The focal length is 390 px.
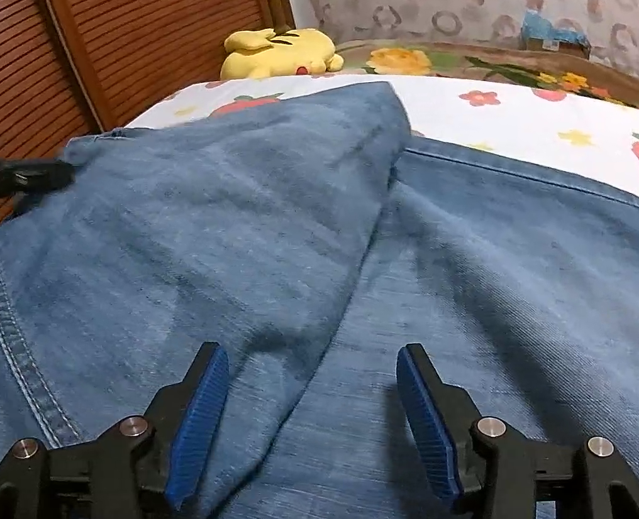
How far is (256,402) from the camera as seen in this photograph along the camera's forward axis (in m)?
0.114

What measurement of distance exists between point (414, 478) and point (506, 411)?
0.037 meters

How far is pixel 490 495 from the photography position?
57mm

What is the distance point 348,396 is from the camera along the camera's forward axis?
126 mm

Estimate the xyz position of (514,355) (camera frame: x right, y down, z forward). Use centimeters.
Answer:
(6.5, 3.2, 11.7)

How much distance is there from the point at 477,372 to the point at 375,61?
1.181m

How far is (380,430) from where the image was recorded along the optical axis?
0.116 meters

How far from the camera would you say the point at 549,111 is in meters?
0.231

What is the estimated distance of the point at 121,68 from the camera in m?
0.754

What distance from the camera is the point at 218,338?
0.120 m

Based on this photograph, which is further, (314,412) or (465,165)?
(465,165)

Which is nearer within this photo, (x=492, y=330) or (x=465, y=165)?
(x=492, y=330)

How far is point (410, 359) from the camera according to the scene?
0.108 meters

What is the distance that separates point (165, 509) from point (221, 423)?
4.7 centimetres

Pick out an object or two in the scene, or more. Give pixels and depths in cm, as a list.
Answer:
- yellow plush toy (281, 52): 94.4 cm
- bed (599, 127): 20.8 cm

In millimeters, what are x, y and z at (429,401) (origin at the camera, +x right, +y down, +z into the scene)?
(27, 35, 89)

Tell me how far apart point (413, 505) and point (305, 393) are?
54mm

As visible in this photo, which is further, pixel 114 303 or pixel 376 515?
pixel 114 303
